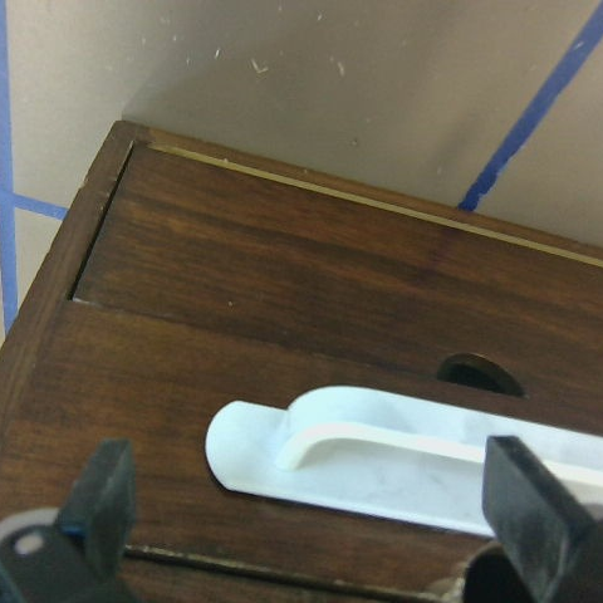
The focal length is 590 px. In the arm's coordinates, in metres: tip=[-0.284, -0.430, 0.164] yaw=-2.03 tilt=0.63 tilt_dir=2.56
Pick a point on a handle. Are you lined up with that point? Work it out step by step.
Handle: pixel (407, 459)
Where the gripper would land if lowered vertically: (327, 115)
Offset right in the picture: about 0.031 m
Offset up in the picture: about -0.029 m
Picture right, in the arm's axes = (cos(yaw), sin(yaw)) = (cos(-2.03), sin(-2.03)) = (-0.443, -0.896)
Picture up, in the arm's axes = (-sin(yaw), cos(yaw)) = (0.896, -0.443)
Move = offset right * picture right + offset up * picture up = 0.031 * (-0.443, -0.896) + (-0.029) * (0.896, -0.443) = (-0.040, -0.015) m
Target = tip + move = (-0.284, -0.430) + (-0.040, -0.015) = (-0.324, -0.445) m
Length of the move = sqrt((-0.040)^2 + (-0.015)^2) = 0.043 m
Lined up (within 0.02 m)? 0.043 >= 0.02, so no
